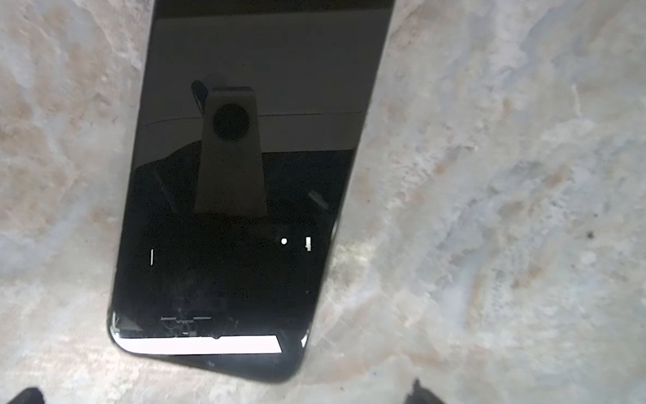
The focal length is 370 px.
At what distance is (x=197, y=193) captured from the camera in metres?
0.111

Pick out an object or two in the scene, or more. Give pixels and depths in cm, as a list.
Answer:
- phone [256,127]: 11.3 cm

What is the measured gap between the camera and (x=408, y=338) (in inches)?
5.90

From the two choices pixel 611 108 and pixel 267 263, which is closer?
pixel 267 263

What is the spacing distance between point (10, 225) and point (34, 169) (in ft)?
0.069

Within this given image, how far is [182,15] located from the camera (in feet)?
0.333

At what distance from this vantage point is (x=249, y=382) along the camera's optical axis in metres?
0.137

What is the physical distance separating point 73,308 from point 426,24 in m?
0.151

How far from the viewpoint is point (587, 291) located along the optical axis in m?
0.164

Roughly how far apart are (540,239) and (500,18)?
7.3 cm

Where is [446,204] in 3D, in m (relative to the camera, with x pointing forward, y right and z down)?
(0.144, 0.040, 0.001)

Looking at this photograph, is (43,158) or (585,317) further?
(585,317)

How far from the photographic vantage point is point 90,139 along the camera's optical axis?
107 mm

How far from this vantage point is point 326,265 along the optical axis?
0.126 metres

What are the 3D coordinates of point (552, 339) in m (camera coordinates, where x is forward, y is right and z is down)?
(0.165, 0.081, 0.048)

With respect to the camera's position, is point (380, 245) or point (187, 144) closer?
point (187, 144)

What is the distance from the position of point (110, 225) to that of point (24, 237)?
0.100ft

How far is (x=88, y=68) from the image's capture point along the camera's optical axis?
0.104 meters
